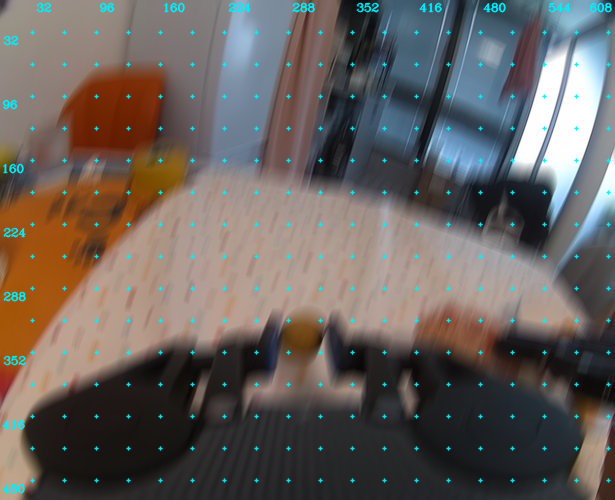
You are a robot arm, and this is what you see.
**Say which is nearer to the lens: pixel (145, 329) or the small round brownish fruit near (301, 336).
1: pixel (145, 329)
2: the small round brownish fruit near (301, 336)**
2

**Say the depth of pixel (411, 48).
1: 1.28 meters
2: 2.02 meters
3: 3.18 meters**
2

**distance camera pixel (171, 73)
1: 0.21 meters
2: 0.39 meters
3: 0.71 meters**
3

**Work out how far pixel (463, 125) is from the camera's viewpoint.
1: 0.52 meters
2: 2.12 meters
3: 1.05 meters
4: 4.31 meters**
2

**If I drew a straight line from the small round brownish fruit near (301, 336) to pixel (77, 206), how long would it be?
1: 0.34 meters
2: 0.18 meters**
1

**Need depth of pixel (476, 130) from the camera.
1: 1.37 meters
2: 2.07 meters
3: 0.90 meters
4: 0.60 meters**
2

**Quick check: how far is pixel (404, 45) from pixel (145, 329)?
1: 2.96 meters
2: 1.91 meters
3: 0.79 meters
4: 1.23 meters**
1

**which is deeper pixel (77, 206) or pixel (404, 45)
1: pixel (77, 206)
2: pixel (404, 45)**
2

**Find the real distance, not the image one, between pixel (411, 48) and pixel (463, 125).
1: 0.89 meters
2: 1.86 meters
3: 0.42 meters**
1

